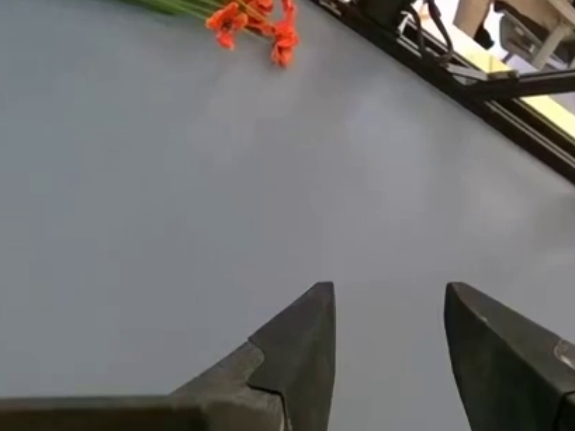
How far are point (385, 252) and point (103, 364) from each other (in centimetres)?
20.1

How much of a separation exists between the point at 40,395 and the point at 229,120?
21.4 centimetres

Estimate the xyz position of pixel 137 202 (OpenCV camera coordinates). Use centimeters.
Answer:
(-8.6, -0.7, 28.0)

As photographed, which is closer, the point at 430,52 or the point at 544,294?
the point at 544,294

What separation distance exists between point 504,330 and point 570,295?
40.7 centimetres

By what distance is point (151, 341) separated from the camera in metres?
0.24

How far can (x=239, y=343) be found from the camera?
0.837 feet

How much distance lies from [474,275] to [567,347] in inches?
12.51

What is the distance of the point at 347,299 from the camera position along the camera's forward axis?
0.30 metres

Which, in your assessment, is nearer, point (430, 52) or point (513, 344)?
point (513, 344)

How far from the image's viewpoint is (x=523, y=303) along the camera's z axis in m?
0.37

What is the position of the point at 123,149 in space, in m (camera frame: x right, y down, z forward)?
(-0.100, -0.040, 0.297)

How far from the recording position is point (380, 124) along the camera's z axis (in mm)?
426

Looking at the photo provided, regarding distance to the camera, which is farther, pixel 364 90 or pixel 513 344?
pixel 364 90

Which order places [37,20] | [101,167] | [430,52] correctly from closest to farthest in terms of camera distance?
[101,167]
[37,20]
[430,52]

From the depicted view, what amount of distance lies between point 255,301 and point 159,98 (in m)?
0.16

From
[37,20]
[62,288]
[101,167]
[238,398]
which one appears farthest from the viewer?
[37,20]

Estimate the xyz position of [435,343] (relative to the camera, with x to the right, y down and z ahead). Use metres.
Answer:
(0.104, 0.090, 0.308)

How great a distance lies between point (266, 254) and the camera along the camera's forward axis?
295 millimetres

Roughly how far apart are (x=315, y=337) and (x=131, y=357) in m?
0.18

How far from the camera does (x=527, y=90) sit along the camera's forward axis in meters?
0.48

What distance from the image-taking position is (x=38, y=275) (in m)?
0.24

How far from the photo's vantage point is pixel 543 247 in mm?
428
